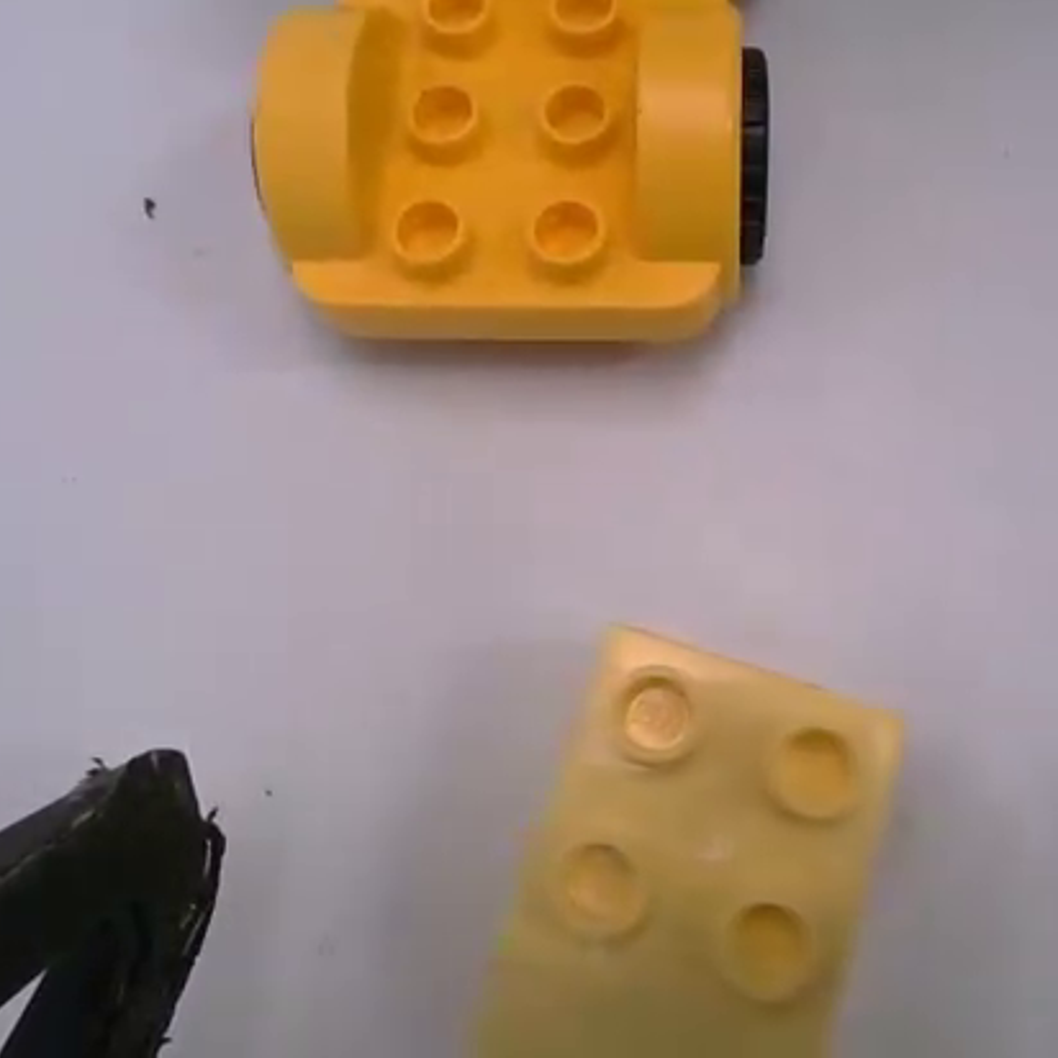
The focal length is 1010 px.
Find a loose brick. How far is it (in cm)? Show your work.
Position in the image: (710, 866)
Edge pixels: (532, 836), (855, 929)
Size in pixels = sqrt((855 - 532)^2 + (929 - 836)^2) = 336 px
True size: about 3.2 cm
Depth = focal length * true size / size in pixels = 1010 * 3.2 / 336 = 9.6 cm
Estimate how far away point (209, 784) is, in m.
0.119
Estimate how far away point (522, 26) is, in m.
0.127
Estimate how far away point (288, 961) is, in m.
0.112
